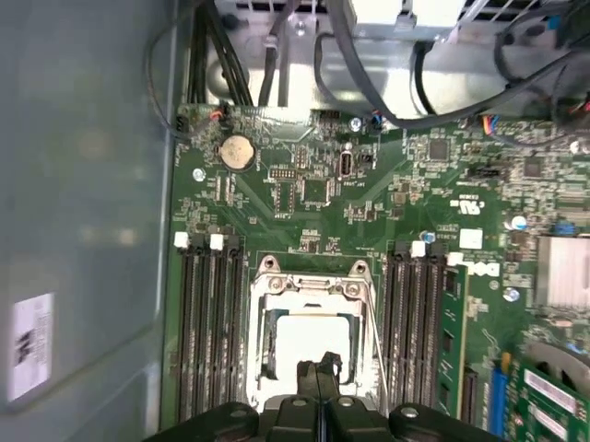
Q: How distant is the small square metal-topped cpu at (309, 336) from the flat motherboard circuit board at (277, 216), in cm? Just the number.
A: 7.4
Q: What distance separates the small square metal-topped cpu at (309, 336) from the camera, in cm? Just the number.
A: 21.6
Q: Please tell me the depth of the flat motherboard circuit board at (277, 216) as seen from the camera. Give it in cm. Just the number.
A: 22.7
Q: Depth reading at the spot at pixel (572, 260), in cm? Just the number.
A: 21.4
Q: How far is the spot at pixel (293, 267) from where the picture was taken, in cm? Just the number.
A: 22.6
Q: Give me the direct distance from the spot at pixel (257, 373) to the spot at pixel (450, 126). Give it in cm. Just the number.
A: 19.3
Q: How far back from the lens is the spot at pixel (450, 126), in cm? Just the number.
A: 22.5
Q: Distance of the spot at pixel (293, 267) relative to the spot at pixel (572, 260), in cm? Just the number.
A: 16.6
